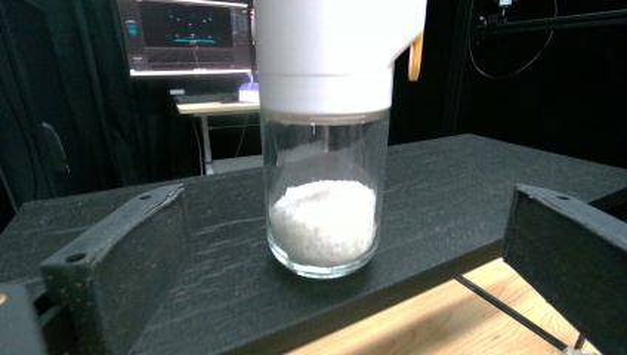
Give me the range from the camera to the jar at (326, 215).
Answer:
14.0 centimetres
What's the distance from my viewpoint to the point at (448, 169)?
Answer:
31.8 centimetres
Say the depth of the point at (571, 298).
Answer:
7.2 centimetres
